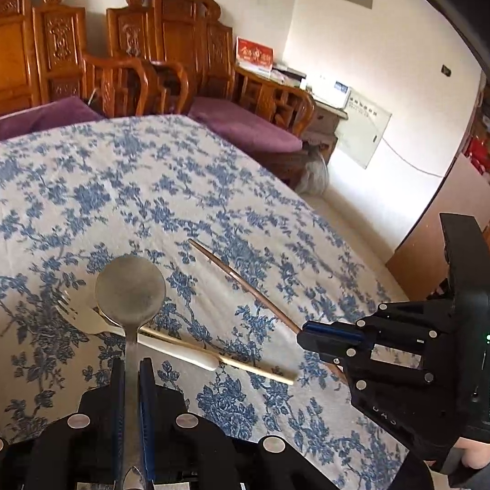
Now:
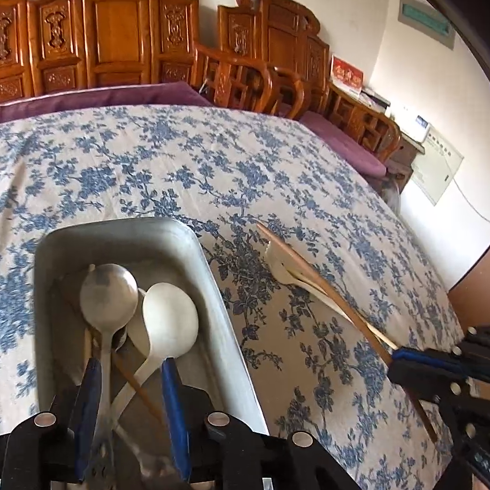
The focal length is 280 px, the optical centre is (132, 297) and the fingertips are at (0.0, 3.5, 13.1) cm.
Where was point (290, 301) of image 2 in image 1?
[99, 354]
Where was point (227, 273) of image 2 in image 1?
[25, 335]
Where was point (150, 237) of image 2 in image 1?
out of view
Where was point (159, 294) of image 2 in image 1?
out of view
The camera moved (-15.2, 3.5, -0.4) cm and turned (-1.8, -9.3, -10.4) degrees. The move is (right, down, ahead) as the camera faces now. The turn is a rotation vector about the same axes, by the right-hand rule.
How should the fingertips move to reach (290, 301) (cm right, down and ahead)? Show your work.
Same point in image 1: (99, 354)
Lens distortion: too large to triangulate
Depth by eye ≈ 24.2 cm
Right of the camera ≈ 15.4 cm
Down from the camera ≈ 0.4 cm
Offset = (right, down, depth) − fingertips = (15.4, 0.4, 24.2) − (0.0, 3.5, 13.1) = (15.4, -3.1, 11.1) cm
Would closing now pinch that exact spot? no
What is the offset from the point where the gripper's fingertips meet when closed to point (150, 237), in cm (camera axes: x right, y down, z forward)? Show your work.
Same point in image 1: out of view, so can't triangulate
Depth by eye ≈ 22.8 cm
Right of the camera = (x − centre x) × depth / focal length = (150 − 132) × 22.8 / 280 = 1.5 cm
Down from the camera = (y − centre y) × depth / focal length = (237 − 297) × 22.8 / 280 = -4.9 cm
Offset = (right, down, depth) − fingertips = (1.5, -4.9, 22.8) − (0.0, 3.5, 13.1) = (1.5, -8.4, 9.7) cm
Would closing now pinch that exact spot? no
